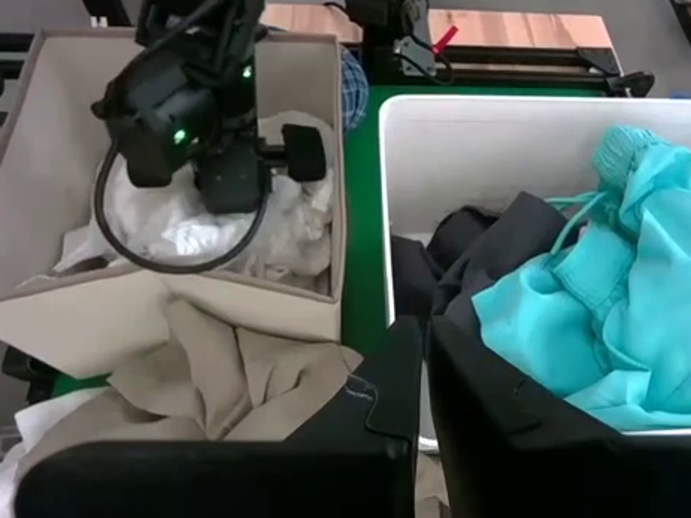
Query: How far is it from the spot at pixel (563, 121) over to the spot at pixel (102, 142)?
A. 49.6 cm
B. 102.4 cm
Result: A
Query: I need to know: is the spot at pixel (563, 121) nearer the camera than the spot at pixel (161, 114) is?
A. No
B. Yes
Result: A
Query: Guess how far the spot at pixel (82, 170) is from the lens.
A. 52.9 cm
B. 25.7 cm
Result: A
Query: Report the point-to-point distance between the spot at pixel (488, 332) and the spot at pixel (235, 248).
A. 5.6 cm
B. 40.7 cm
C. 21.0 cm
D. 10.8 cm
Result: C
